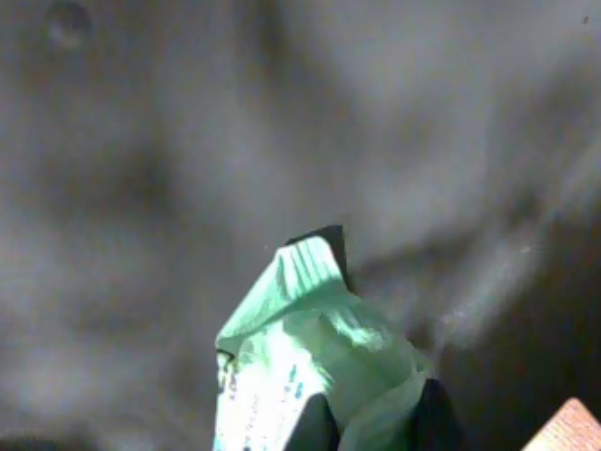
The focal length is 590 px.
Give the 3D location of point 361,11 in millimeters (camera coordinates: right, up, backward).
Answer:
(11, 37, -100)

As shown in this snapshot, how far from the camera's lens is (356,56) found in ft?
0.34

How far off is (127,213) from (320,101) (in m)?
0.04

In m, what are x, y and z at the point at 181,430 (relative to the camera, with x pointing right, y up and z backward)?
(-0.025, -0.044, -0.131)

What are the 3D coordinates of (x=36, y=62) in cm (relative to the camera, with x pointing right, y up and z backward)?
(-4.2, 2.7, -9.9)

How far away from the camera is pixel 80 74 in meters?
0.10

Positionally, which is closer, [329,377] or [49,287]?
[329,377]

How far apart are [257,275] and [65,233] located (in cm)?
3.6

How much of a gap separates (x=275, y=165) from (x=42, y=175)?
40mm

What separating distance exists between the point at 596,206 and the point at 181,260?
85mm

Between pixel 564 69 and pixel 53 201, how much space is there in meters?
0.10

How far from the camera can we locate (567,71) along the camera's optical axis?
106 mm

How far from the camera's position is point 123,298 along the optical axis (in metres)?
0.12

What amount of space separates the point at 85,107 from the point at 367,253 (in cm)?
5.8

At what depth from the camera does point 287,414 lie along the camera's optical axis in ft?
0.32

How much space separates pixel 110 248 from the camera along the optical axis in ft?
0.37

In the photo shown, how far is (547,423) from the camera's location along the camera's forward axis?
0.12 metres

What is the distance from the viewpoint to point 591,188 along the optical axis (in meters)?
0.12

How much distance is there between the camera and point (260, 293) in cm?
11.6
